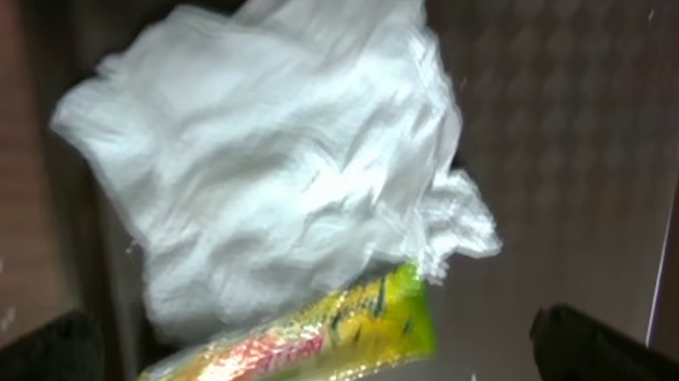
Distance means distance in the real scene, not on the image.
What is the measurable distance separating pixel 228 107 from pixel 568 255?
0.18 m

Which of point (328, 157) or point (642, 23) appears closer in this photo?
point (328, 157)

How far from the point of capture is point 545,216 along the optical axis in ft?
0.76

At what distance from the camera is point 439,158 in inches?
7.75

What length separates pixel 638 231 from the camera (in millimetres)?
248

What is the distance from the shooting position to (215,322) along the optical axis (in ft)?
0.61

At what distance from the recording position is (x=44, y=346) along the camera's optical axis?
3.01 inches

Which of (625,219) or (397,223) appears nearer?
(397,223)

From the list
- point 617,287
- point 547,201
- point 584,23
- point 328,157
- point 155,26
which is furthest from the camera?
point 617,287

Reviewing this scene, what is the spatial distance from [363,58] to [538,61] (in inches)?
3.33

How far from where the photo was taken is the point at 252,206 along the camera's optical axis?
178 mm

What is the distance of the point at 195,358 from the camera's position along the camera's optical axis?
0.605 feet

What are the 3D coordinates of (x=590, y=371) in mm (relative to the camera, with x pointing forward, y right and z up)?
(79, 41, -30)

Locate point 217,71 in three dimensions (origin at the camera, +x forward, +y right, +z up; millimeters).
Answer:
(160, -44, 42)

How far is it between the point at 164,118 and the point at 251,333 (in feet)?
0.30

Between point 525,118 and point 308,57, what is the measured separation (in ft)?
0.35

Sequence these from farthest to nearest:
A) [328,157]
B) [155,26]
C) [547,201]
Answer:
[547,201] > [328,157] > [155,26]

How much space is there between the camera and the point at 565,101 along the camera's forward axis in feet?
0.71

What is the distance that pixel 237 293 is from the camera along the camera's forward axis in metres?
0.18

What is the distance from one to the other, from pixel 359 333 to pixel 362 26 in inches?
5.01

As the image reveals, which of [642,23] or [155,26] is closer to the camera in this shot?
[155,26]

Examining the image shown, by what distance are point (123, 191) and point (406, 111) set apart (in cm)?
11.4

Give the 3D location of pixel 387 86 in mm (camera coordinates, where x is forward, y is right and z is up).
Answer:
(184, 19, 42)
